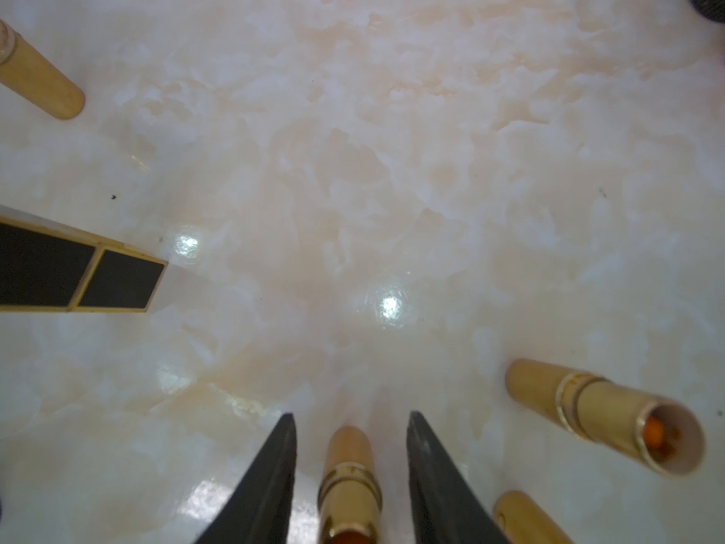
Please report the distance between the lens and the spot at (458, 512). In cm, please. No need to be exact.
I'd estimate 6 centimeters.

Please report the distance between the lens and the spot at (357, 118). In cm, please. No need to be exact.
I'd estimate 15 centimeters.

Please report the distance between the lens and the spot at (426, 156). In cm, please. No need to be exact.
I'd estimate 14 centimeters.

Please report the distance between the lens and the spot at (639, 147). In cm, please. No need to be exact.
I'd estimate 15 centimeters.

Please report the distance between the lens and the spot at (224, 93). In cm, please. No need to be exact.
I'd estimate 14 centimeters.

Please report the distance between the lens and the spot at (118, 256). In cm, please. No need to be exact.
I'd estimate 10 centimeters.

